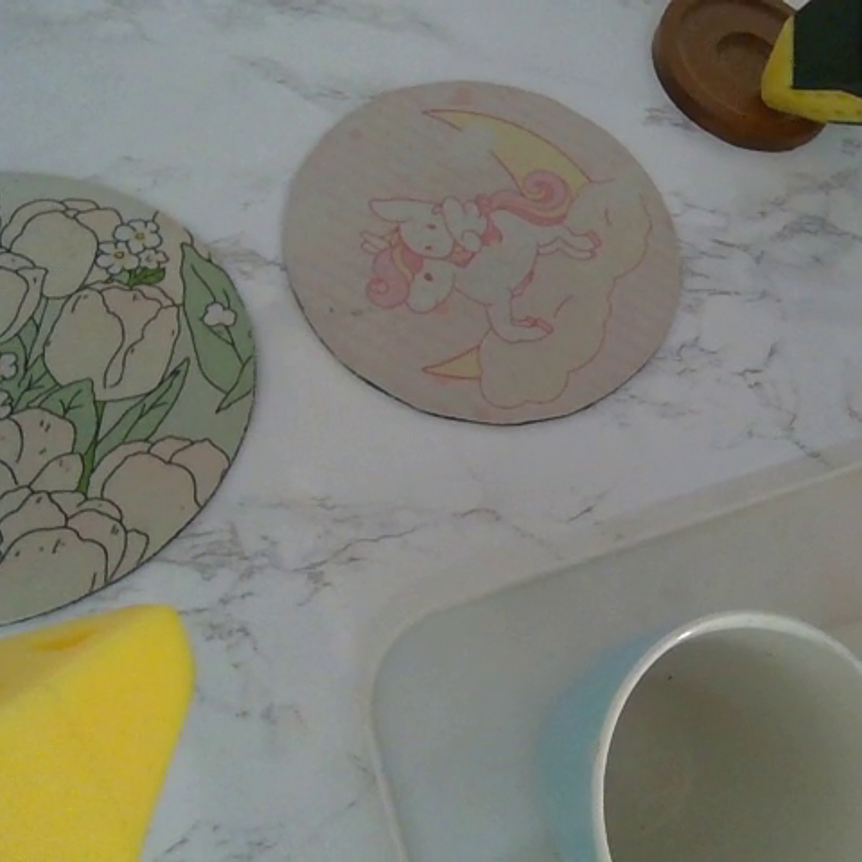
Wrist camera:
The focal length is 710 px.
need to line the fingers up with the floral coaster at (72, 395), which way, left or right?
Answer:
left
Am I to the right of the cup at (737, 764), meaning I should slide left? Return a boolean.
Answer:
false
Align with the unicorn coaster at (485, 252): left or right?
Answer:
left
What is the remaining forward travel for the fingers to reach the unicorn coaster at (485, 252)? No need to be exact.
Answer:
roughly 243 millimeters
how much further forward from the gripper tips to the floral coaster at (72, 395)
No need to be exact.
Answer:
roughly 156 millimeters
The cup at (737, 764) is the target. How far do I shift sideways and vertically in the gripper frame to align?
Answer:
right by 63 millimeters; down by 133 millimeters
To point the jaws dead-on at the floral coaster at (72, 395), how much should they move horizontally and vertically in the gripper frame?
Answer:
left by 173 millimeters; down by 42 millimeters
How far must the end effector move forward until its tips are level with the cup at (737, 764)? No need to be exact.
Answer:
roughly 76 millimeters
